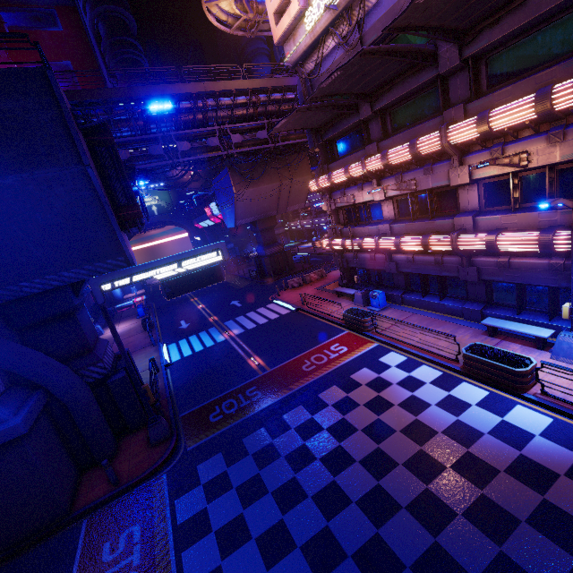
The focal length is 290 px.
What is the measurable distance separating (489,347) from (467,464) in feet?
15.2

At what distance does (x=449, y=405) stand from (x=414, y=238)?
341 inches

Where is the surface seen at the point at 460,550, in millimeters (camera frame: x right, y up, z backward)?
(3887, -5885, -6395)

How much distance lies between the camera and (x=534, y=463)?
25.4 feet

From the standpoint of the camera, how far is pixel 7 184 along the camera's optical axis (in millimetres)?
8211

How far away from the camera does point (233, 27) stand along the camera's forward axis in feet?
82.0

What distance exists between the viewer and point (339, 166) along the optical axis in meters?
19.8

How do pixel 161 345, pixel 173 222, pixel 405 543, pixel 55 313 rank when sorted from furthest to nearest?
1. pixel 173 222
2. pixel 161 345
3. pixel 55 313
4. pixel 405 543

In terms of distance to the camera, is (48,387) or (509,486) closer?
(509,486)

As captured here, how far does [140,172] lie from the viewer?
80.3 ft

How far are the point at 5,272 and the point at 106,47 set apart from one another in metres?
58.1

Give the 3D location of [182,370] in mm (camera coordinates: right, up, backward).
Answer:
(-6729, -5401, -18484)

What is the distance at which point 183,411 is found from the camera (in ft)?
46.3

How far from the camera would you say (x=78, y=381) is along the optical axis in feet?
37.4

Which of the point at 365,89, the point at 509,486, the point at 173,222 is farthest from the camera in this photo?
the point at 173,222

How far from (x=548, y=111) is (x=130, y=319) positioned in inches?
1526

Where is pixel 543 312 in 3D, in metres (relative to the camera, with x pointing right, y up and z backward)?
(11.22, -1.12, -12.53)

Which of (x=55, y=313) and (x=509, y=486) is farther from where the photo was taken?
(x=55, y=313)

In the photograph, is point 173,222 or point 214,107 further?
point 173,222

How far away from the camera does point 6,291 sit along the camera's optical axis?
1070 centimetres

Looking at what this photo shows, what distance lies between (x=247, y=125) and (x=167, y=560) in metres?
30.3

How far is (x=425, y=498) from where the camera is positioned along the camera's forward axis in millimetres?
7594

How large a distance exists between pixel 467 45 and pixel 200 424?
19159 mm
